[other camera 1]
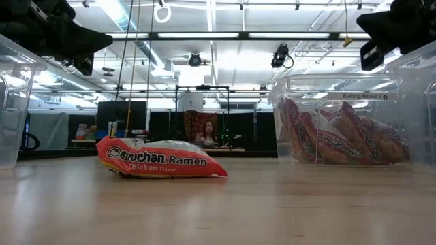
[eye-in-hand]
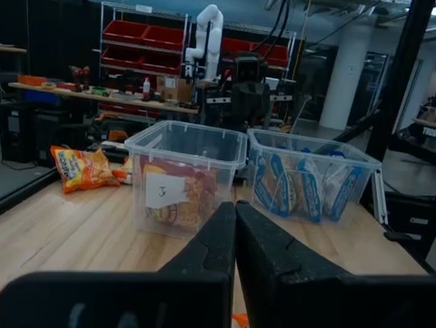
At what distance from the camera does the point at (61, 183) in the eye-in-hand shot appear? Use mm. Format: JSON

{"result_mm": 623}

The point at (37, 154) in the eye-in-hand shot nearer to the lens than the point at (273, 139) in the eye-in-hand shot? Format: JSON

{"result": false}

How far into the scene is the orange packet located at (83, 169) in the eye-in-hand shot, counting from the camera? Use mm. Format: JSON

{"result_mm": 622}

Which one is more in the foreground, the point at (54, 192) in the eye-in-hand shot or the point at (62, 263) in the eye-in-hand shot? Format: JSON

{"result": "point at (62, 263) in the eye-in-hand shot"}

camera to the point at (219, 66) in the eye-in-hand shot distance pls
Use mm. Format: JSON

{"result_mm": 2802}

